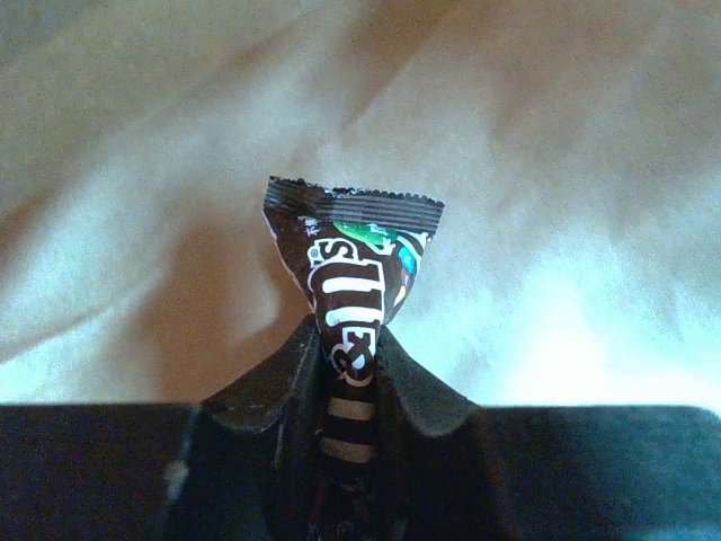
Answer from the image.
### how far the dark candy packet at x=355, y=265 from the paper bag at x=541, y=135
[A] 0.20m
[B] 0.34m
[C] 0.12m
C

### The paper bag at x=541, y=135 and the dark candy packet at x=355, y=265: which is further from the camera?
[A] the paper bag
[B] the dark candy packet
A

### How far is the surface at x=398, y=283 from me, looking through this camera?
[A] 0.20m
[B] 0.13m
B

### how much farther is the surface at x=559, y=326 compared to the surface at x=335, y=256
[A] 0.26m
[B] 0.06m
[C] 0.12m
B

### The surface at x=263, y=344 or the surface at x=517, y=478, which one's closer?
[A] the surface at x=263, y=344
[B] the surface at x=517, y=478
B

